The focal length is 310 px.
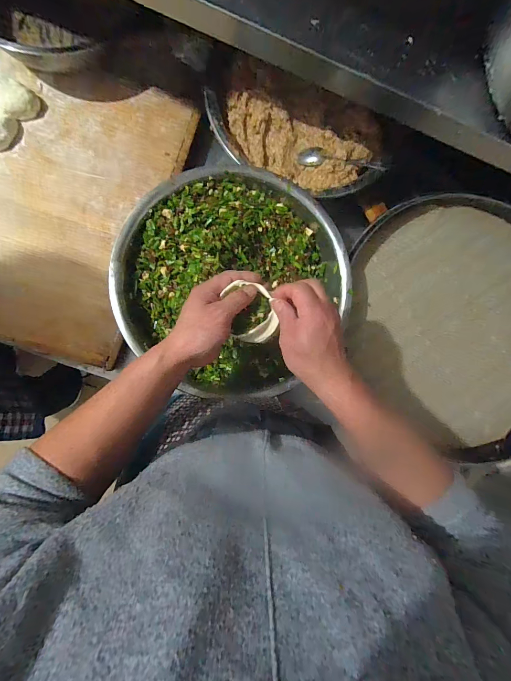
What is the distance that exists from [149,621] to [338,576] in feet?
0.412

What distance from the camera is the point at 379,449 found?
13.75 inches

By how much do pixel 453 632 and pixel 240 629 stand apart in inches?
5.09

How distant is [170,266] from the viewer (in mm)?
541

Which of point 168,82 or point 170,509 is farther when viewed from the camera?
point 168,82

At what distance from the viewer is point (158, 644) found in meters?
0.168

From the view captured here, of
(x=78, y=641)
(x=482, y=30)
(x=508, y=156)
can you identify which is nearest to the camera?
(x=78, y=641)

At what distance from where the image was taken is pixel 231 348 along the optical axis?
0.518 metres

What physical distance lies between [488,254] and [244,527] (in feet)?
2.280

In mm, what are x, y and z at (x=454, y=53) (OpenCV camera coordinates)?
(260, -376, 412)

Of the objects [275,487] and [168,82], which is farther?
[168,82]

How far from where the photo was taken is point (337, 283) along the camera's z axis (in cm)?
56.1

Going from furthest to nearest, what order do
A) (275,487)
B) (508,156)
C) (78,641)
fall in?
(508,156)
(275,487)
(78,641)

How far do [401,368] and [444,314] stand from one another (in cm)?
14.9

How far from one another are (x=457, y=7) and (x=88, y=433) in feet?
2.194

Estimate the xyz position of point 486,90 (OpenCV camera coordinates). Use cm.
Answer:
(30.3, -32.7, 41.2)

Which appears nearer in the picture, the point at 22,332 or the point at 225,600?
the point at 225,600

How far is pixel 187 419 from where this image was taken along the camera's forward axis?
42.5 cm

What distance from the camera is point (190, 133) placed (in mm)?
624

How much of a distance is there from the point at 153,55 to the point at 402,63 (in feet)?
1.578

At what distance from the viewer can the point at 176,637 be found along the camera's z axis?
169 millimetres

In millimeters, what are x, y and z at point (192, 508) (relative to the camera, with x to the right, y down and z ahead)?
(-50, 134, 252)

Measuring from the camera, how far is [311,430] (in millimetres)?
381
